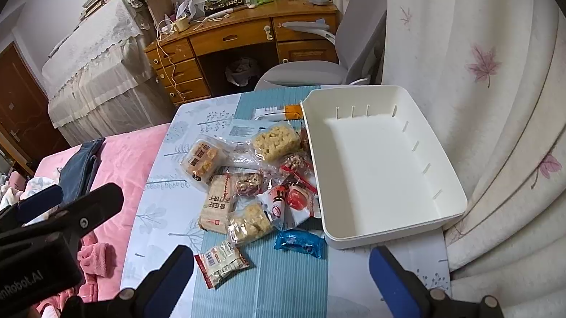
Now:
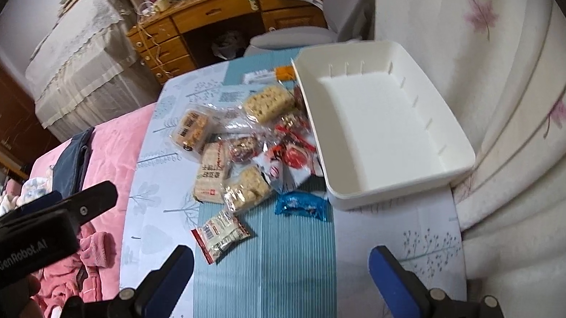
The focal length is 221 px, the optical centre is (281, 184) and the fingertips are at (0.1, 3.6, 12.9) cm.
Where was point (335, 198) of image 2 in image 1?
[331, 240]
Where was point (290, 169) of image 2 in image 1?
[291, 210]
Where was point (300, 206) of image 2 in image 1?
[298, 243]
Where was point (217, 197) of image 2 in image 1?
[221, 227]
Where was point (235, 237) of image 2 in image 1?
[235, 266]
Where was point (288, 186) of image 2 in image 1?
[288, 225]
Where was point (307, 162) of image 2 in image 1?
[308, 204]
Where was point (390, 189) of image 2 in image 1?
[383, 234]
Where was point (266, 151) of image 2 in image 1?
[270, 190]
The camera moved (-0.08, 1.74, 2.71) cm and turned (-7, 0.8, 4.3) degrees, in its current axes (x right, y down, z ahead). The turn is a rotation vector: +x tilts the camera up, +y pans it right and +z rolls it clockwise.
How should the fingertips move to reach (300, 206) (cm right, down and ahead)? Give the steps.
Match in image 1: (298, 243)
Lens distortion: small
With the camera's turn undone = (298, 243) rotated by (7, -0.8, -4.3) degrees = (298, 214)
Parallax in y = 214 - 206 = 8 px, too small to triangulate
Depth by eye ≈ 32.8 cm
Right of the camera = (x - centre x) · depth / focal length = (300 - 281) · 32.8 / 221 = 2.8 cm
Down from the camera = (y - centre y) · depth / focal length = (206 - 184) · 32.8 / 221 = 3.3 cm
From the fingertips = (right, down, depth) - fingertips = (2.8, 3.3, 32.8) - (0.1, 3.6, 12.9) = (2.7, -0.3, 19.9) cm
Would closing now pinch that exact spot? no
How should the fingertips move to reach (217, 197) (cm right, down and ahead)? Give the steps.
Match in image 1: (221, 227)
Lens distortion: small
With the camera's turn undone = (221, 227) rotated by (7, -0.8, -4.3) degrees = (221, 204)
Parallax in y = 204 - 197 = 7 px, too small to triangulate
Depth by eye ≈ 37.1 cm
Right of the camera ≈ -11.1 cm
Down from the camera ≈ 2.2 cm
From the fingertips = (right, down, depth) - fingertips = (-11.1, 2.2, 37.1) - (0.1, 3.6, 12.9) = (-11.2, -1.4, 24.2) cm
Would closing now pinch that exact spot? no
